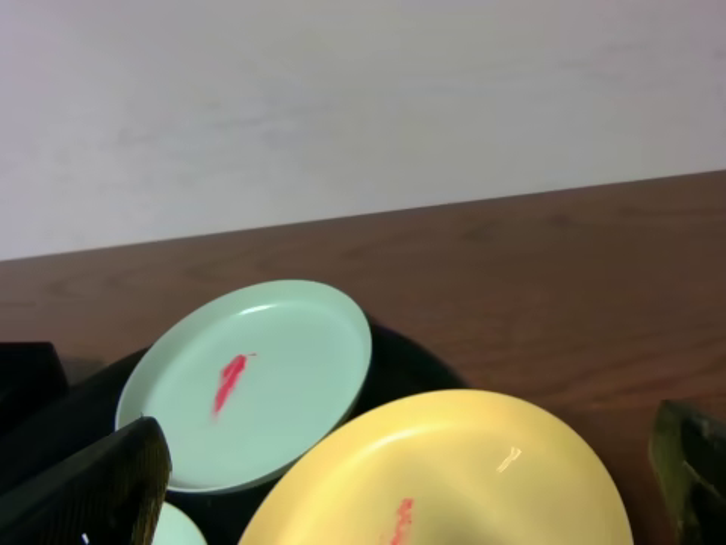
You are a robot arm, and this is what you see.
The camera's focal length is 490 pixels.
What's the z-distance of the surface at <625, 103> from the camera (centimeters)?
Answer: 52.5 cm.
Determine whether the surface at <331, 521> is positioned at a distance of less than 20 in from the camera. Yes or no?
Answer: yes
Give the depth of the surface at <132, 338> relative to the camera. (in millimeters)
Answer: 486 mm or so.
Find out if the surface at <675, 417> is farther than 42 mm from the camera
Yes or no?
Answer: yes
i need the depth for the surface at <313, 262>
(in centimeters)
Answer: About 54.9 cm.
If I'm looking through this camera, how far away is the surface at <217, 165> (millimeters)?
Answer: Approximately 592 mm.
